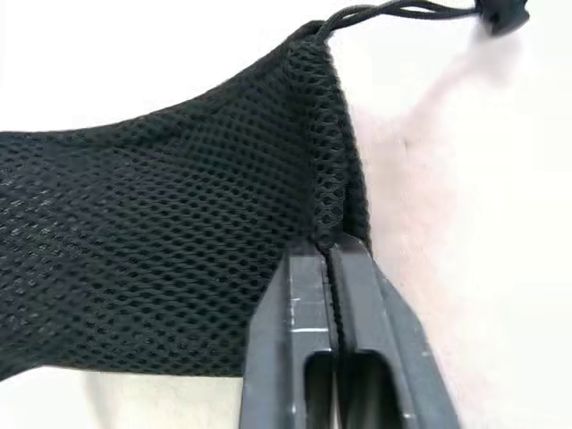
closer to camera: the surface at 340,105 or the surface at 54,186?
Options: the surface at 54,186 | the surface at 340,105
the surface at 340,105
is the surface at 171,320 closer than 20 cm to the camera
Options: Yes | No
Yes
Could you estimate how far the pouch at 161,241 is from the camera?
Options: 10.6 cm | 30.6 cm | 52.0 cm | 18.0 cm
10.6 cm
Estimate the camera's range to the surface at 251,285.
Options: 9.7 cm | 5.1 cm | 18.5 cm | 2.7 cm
9.7 cm
